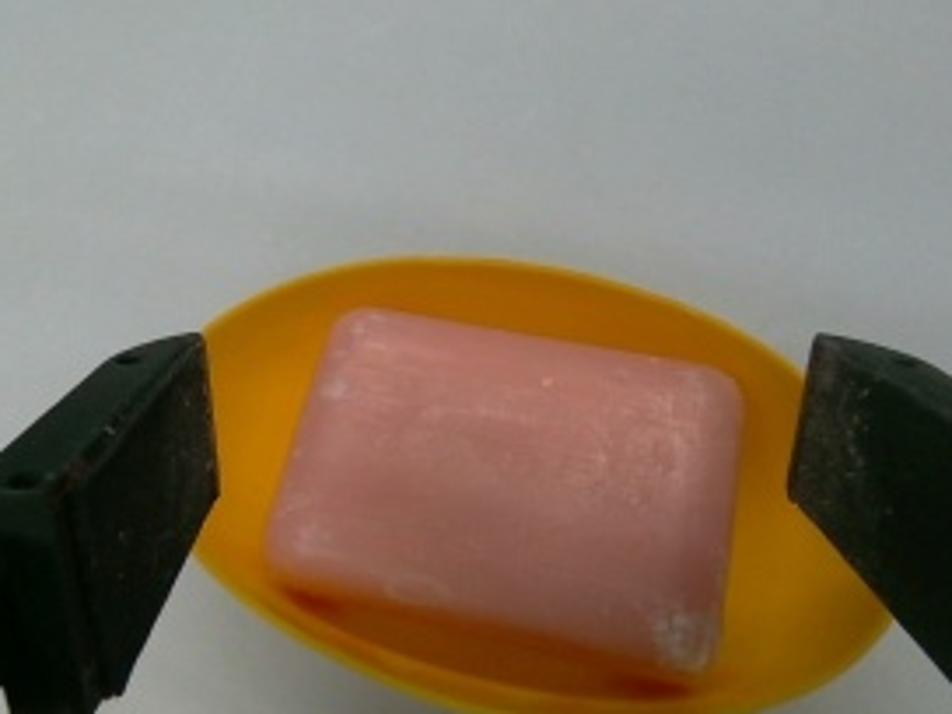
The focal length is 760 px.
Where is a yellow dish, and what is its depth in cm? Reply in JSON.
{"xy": [803, 617], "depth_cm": 12.1}
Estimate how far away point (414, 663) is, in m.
0.119
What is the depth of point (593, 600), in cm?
11.7
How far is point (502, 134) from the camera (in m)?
0.229
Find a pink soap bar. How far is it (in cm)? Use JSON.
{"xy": [505, 498], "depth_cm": 12.5}
